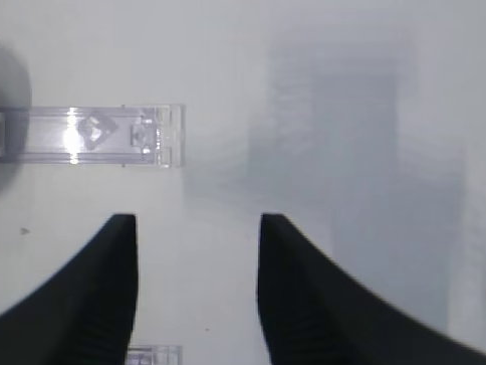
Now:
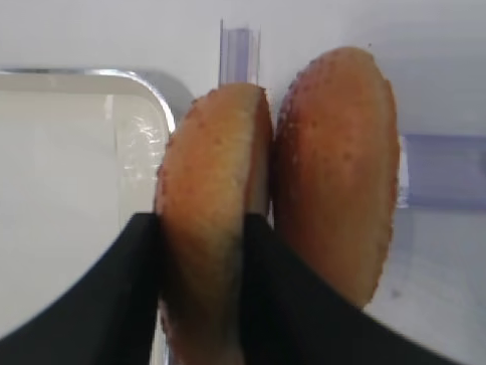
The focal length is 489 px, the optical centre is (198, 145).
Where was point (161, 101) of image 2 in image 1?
out of view
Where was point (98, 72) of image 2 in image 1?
out of view
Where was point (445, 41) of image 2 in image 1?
[45, 42]
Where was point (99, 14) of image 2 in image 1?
out of view
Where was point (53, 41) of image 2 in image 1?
out of view
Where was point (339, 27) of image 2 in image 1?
out of view
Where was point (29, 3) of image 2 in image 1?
out of view
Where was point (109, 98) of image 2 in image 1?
out of view
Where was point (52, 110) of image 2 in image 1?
out of view
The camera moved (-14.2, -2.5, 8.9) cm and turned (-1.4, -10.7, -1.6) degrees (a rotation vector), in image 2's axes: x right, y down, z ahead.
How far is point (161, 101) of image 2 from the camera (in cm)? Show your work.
Same point in image 1: out of view, so can't triangulate
Estimated depth ≈ 22.3 cm
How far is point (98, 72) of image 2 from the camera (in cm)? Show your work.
Same point in image 1: out of view, so can't triangulate
Estimated depth ≈ 22.9 cm
